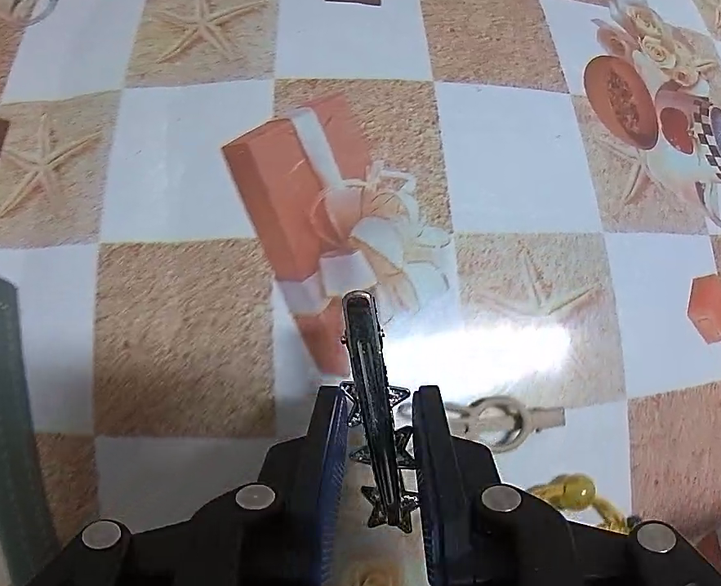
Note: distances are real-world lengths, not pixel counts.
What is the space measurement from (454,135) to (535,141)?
0.115 feet

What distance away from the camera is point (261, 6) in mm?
193

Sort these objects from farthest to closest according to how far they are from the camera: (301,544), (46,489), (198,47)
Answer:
(198,47)
(46,489)
(301,544)

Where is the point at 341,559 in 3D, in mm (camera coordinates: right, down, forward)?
(-7, 88, 149)

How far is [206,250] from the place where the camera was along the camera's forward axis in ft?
0.548

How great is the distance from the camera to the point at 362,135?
18.3cm

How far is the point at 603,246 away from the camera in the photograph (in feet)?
0.602

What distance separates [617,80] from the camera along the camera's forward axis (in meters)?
0.205

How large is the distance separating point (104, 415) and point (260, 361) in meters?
0.058

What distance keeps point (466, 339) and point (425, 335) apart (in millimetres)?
14

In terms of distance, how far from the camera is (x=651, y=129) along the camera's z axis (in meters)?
0.201

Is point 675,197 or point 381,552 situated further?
point 675,197

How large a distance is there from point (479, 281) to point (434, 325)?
23 mm

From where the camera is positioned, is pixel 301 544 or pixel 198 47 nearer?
pixel 301 544

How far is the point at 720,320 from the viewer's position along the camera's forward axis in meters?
0.183

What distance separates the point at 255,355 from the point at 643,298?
15.1 centimetres

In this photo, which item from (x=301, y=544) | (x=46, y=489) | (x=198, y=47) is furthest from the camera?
(x=198, y=47)

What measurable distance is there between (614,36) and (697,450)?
206 mm

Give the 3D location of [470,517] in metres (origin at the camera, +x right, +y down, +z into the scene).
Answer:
(0.017, 0.036, 0.073)

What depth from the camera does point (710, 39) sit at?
0.742ft

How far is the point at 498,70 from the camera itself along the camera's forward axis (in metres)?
0.197

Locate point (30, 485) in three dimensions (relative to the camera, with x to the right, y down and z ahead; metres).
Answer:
(-0.110, 0.065, 0.133)

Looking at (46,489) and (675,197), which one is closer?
(46,489)
